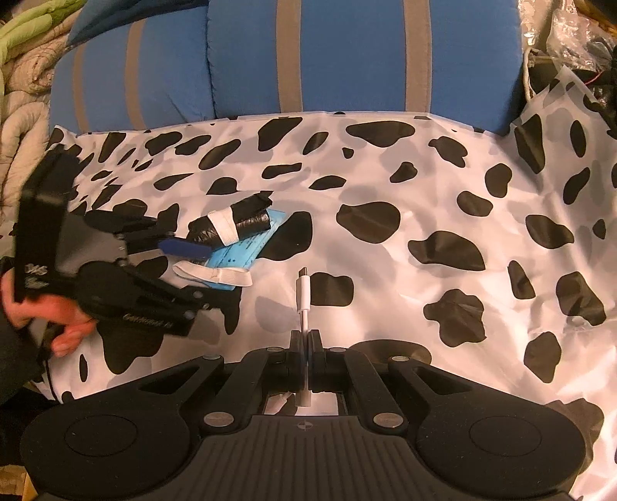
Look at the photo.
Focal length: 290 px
Prompt: From where this photo was taken, how far away is the cow-print cloth at pixel 386,174? Use a full sentence. (Use NOT_FOUND if it's out of view.)
Response: The cow-print cloth at pixel 386,174 is at a depth of 13.9 inches.

Prompt: Depth reading at the blue packet? Answer in a sentence. (Use NOT_FOUND if it's out of view.)
Response: The camera's distance to the blue packet comes out to 12.3 inches.

Prompt: For this photo, is the spot at pixel 137,175 or the spot at pixel 387,73 closer to the camera? Use a full sentence.
Response: Out of the spot at pixel 137,175 and the spot at pixel 387,73, closest to the camera is the spot at pixel 387,73.

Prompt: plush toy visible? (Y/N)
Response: N

Prompt: How far back from the lens is the spot at pixel 406,209? Use a full sentence.
Response: The distance from the camera to the spot at pixel 406,209 is 12.4 inches.

